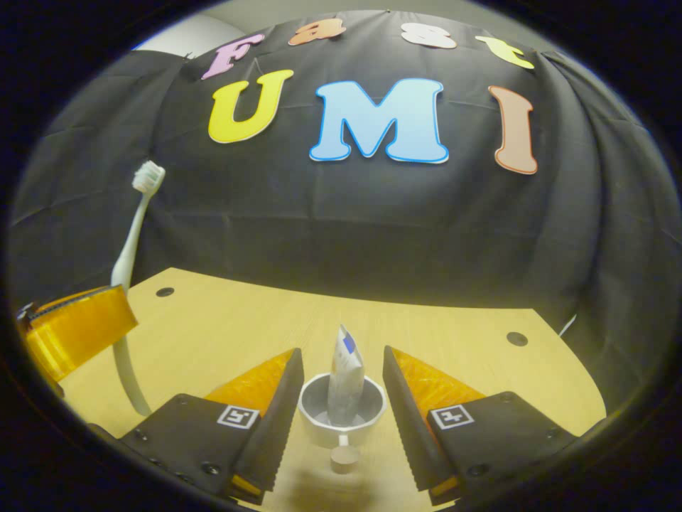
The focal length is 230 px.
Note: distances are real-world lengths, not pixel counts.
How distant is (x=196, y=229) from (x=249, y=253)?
0.25m

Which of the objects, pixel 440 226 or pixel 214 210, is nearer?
pixel 440 226

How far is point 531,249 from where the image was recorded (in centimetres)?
46.8

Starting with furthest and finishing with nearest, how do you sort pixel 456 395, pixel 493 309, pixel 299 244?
pixel 299 244 > pixel 493 309 > pixel 456 395

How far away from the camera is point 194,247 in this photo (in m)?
0.71

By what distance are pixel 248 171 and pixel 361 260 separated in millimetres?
447

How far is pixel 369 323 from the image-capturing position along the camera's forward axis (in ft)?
1.43

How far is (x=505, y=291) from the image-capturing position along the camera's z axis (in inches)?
20.50

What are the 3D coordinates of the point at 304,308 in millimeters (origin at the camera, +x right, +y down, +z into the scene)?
(-79, 128, 475)

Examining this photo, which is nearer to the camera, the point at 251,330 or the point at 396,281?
the point at 251,330

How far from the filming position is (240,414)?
0.202ft

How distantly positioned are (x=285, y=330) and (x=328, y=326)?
8.2 cm

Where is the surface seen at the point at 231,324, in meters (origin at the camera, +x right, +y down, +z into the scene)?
(-0.214, 0.149, 0.391)

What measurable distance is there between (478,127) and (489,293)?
510 mm

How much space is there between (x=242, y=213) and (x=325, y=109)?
0.42m

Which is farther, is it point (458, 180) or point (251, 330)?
point (458, 180)

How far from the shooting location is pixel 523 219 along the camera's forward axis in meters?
0.46

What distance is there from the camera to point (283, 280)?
66.5 cm

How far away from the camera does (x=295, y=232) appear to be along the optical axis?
24.31 inches

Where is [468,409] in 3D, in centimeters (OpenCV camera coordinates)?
(5.0, 6.8, 6.0)

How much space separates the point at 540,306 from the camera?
49.1 centimetres

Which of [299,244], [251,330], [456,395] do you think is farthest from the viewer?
[299,244]

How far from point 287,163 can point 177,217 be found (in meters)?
0.51
